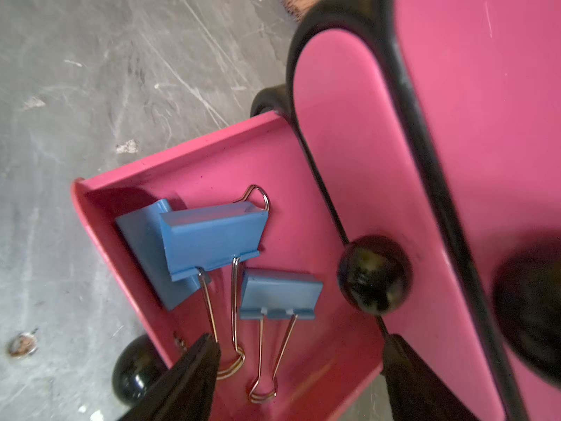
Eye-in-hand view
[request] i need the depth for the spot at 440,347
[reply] 98 millimeters
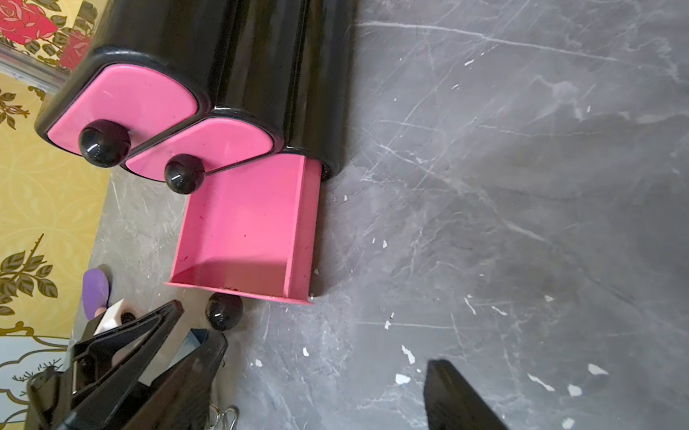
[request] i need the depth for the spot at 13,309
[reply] 570 millimeters
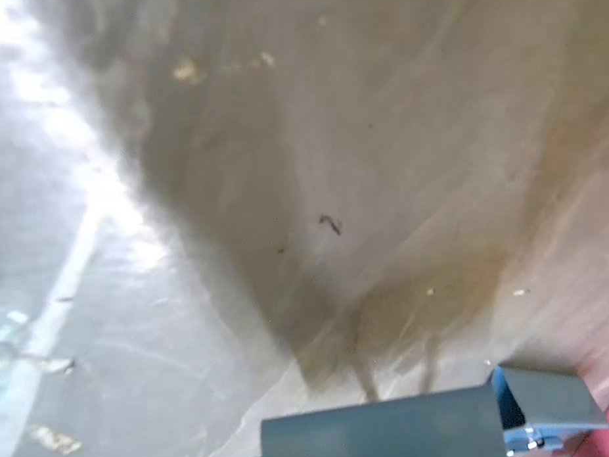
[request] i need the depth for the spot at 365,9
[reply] 65 millimeters
